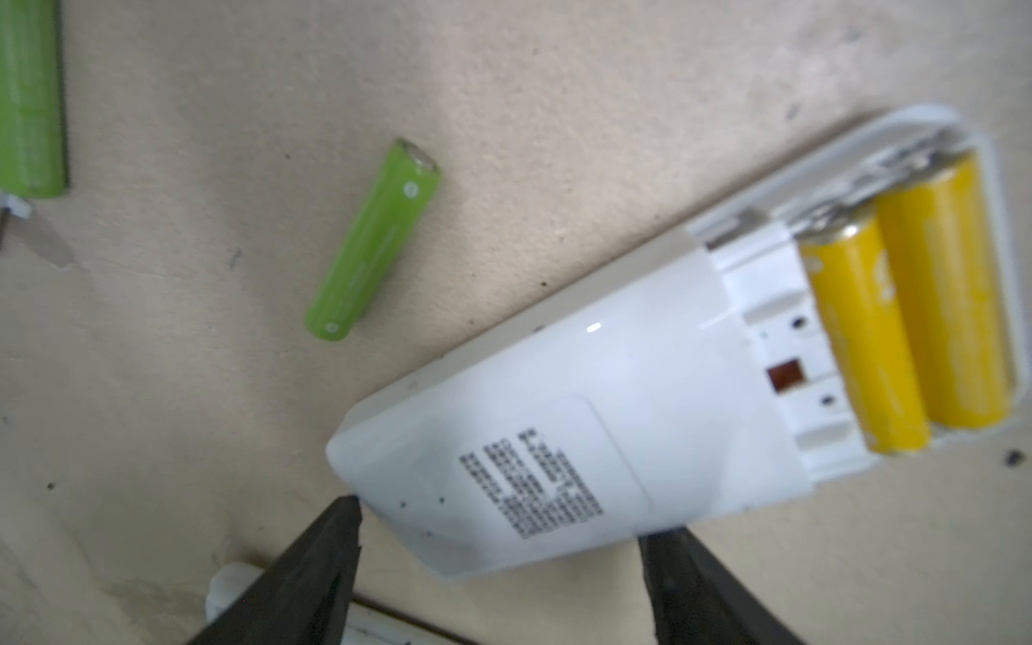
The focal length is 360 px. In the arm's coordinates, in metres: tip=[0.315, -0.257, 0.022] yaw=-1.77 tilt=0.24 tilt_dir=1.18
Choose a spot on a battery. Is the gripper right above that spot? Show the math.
Battery: at (844, 253)
Where the gripper would land: (492, 520)
Offset right in the picture: about 0.053 m
Offset up in the picture: about 0.071 m
Picture right, in the arm's axes = (cos(yaw), sin(yaw)) = (cos(-1.77), sin(-1.77)) = (-0.198, -0.980)
Picture up, in the arm's axes = (-sin(yaw), cos(yaw)) = (0.980, -0.198)
Move = offset right * picture right + offset up * picture up = 0.053 * (-0.198, -0.980) + 0.071 * (0.980, -0.198) = (0.059, -0.066) m
New position = tip + move = (0.315, -0.257) + (0.059, -0.066) = (0.374, -0.323) m
Length of the move = sqrt(0.059^2 + (-0.066)^2) = 0.089 m
Lined up (within 0.02 m)? 0.089 >= 0.02, so no
